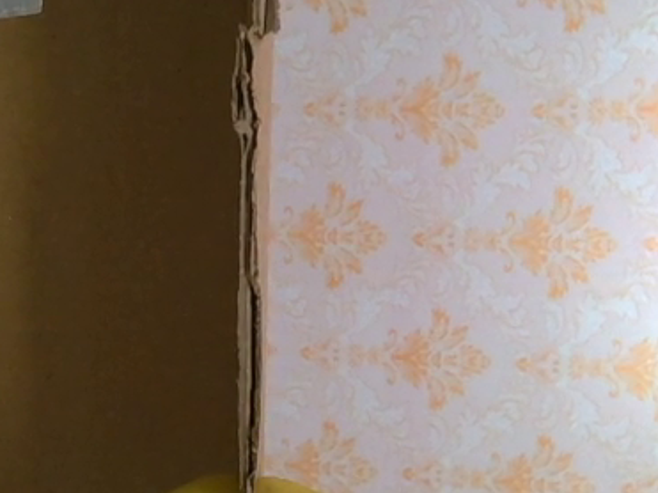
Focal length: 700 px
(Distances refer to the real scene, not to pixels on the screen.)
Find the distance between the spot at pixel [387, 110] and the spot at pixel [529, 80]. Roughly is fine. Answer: Somewhere around 8 cm.
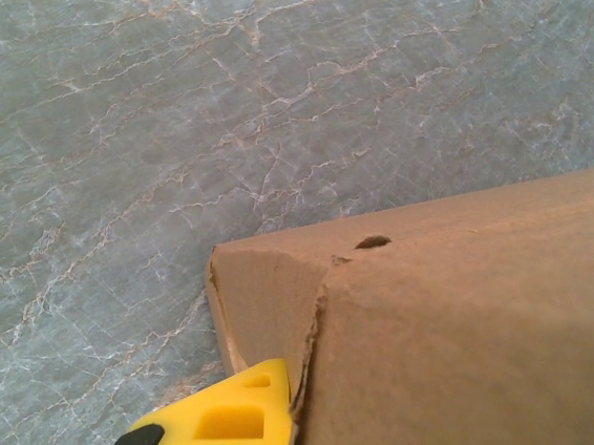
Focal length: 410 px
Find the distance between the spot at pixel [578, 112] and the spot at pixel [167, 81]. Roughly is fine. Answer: Somewhere around 36 cm.
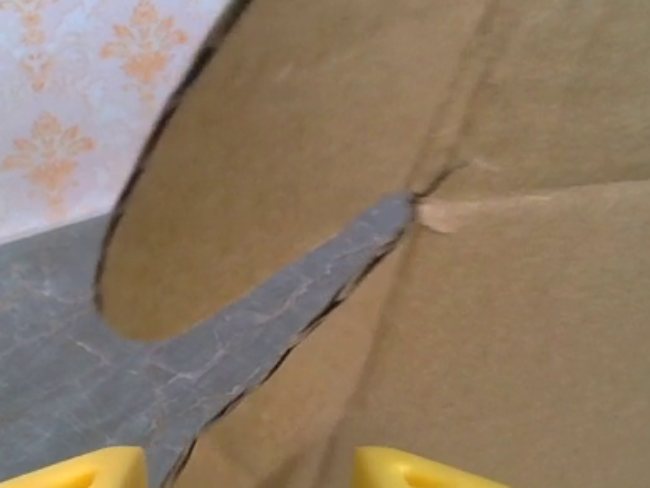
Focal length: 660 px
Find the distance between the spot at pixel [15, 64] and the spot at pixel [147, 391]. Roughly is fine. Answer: Somewhere around 20 cm.
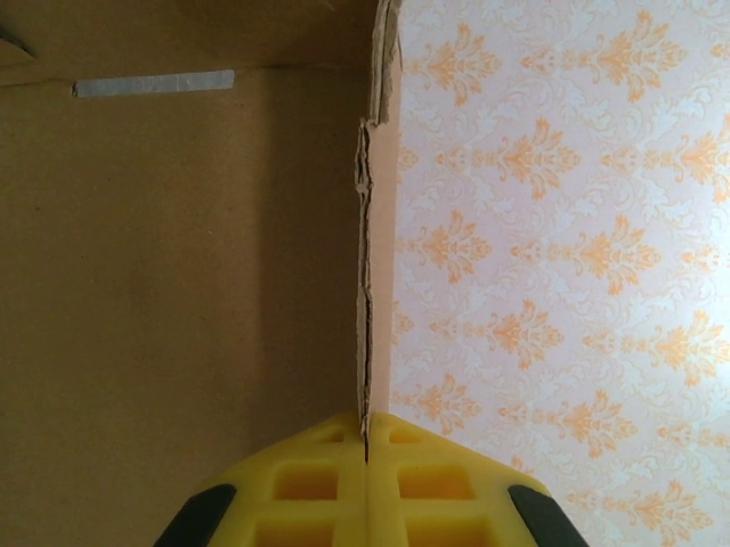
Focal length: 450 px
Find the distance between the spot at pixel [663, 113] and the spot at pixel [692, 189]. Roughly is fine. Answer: Somewhere around 6 cm.
